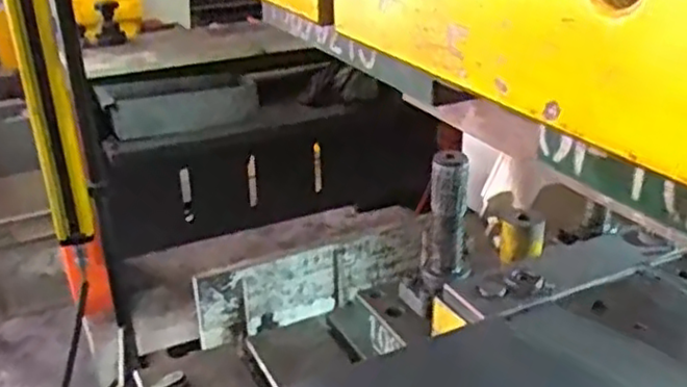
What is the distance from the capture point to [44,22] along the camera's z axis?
1026mm

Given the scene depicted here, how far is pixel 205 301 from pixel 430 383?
61.2 centimetres

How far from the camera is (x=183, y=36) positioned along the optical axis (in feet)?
4.523

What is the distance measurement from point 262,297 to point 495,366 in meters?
0.625

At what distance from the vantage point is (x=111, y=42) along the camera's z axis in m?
1.353

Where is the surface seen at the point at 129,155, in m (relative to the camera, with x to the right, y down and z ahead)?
(-0.345, -0.061, 1.166)

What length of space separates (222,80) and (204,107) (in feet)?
0.186

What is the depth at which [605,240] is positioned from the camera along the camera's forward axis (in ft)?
2.688

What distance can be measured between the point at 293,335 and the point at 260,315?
72 mm

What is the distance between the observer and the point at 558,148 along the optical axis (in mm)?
342

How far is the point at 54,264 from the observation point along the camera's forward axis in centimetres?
181.9

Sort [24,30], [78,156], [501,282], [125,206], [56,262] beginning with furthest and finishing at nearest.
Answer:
1. [56,262]
2. [125,206]
3. [78,156]
4. [24,30]
5. [501,282]

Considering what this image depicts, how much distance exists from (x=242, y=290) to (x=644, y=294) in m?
0.685

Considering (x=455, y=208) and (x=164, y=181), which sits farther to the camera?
(x=164, y=181)

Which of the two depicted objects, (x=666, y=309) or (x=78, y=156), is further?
(x=78, y=156)

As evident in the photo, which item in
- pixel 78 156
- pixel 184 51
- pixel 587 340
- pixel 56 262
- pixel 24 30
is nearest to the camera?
pixel 587 340

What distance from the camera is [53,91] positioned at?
1.043 metres

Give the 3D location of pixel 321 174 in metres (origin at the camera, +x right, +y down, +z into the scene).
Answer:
(-0.046, -0.039, 1.476)

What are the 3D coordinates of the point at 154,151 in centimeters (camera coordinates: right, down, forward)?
(-31.9, -7.1, 121.8)

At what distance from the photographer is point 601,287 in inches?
28.74

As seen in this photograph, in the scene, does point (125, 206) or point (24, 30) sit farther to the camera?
point (125, 206)

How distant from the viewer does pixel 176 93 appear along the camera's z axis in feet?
4.019

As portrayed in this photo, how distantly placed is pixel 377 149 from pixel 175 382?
2.200ft
